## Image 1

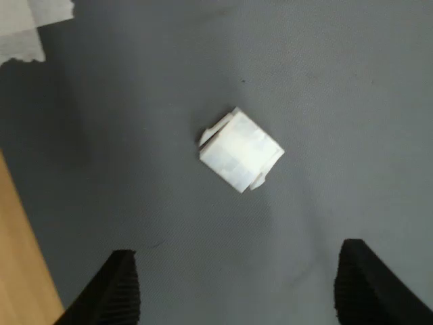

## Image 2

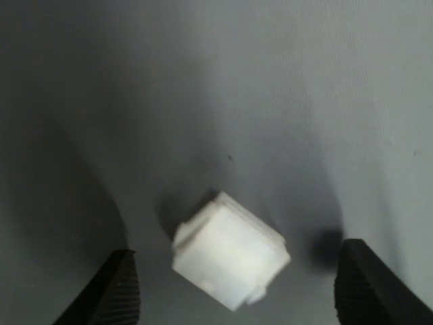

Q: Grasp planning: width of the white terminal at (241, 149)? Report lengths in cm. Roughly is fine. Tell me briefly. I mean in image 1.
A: It's about 3 cm across.
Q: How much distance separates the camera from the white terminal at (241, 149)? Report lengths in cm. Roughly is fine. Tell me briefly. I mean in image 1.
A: 16 cm, roughly.
